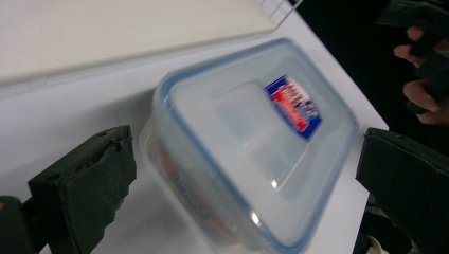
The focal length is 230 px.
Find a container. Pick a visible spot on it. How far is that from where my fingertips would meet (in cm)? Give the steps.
Where the fingertips would meet: at (244, 142), depth ≈ 11.4 cm
Container: at (250, 132), depth ≈ 14.3 cm
Forward = object depth - fingertip depth = 14.3 - 11.4 = 2.9 cm
Right of the fingertips ≈ 0.6 cm
Down from the fingertips ≈ -0.4 cm
Total distance = √(forward² + right² + down²) = √(2.9² + 0.6² + (-0.4)²) = 3.0 cm
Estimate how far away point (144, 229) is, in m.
0.147
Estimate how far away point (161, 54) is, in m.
0.224
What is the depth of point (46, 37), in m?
0.159
